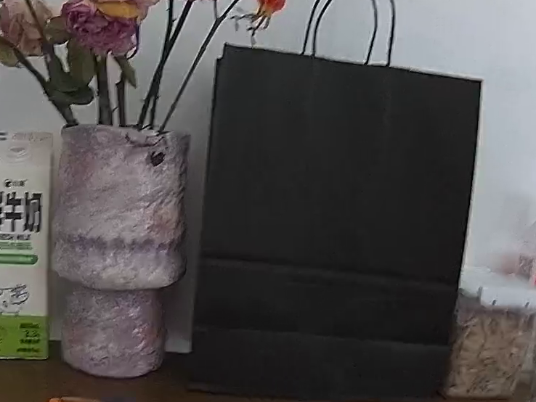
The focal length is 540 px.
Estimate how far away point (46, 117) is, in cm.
57.6
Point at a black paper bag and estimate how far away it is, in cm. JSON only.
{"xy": [339, 168], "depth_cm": 48.6}
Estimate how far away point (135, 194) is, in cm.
47.6
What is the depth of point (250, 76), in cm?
47.6
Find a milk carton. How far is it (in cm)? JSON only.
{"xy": [17, 162], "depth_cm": 49.9}
